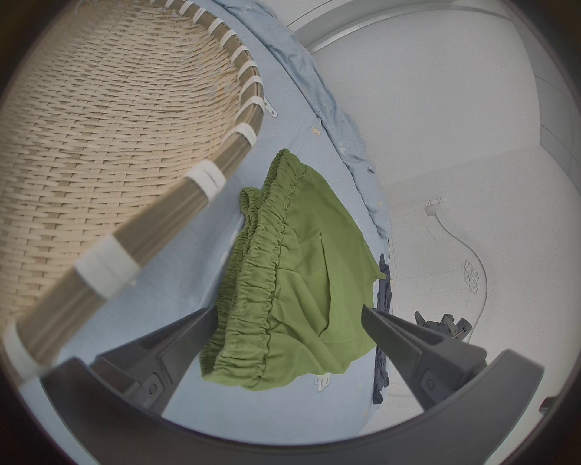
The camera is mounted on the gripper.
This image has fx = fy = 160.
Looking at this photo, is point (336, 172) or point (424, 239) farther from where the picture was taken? The more distant is point (424, 239).
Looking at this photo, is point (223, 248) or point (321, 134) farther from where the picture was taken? The more distant is point (321, 134).
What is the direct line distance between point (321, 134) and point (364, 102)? Looks like 119.4 centimeters.
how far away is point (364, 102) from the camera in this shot It's roughly 104.1 centimeters from the lens.
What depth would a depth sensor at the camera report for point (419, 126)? Around 101.4 centimeters.
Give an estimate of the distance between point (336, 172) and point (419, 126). Somewhere around 147.3 centimeters.
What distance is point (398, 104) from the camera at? Depth: 94.9 centimeters.
